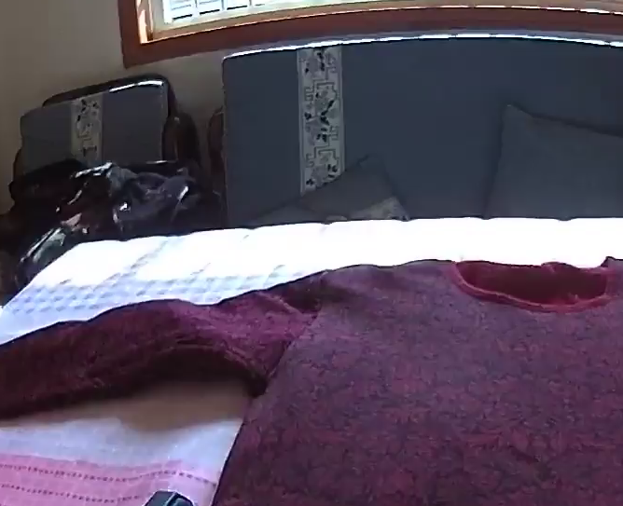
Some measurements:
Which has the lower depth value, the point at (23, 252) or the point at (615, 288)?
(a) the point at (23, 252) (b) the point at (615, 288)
(b)

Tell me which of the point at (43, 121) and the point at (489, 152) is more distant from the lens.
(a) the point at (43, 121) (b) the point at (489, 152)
(a)

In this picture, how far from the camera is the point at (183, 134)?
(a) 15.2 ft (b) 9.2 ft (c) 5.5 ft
(c)

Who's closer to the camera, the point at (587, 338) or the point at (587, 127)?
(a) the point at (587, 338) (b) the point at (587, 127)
(a)

